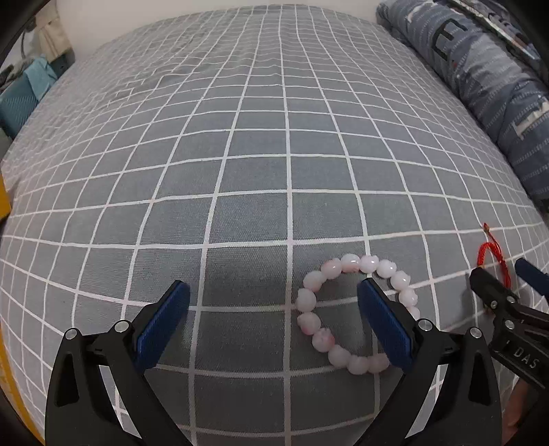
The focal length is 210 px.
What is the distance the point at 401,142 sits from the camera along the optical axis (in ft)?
0.60

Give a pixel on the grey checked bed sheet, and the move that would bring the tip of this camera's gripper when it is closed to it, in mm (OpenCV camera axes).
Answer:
(240, 154), offset (-26, -91, 30)

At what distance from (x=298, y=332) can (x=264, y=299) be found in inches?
1.01

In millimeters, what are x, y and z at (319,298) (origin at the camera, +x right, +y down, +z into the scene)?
(25, 39, 108)

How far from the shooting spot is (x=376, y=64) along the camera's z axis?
1.053ft

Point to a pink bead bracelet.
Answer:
(311,300)

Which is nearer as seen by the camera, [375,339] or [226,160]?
[375,339]

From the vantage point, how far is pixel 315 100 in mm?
215

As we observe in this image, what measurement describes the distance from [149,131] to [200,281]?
0.18m

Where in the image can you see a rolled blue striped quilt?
[480,79]

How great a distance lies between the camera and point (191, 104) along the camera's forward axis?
0.676 ft

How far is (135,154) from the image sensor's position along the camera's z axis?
0.17 meters

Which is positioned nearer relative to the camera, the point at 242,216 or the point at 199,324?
the point at 199,324

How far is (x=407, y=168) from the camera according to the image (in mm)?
163

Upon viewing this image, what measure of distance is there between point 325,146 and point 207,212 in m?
0.11

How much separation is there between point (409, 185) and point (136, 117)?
310 millimetres

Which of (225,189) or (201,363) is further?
(225,189)

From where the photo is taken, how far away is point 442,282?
110mm

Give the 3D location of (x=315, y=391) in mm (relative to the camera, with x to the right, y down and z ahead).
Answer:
(22, 85, 82)

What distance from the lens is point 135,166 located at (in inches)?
6.14
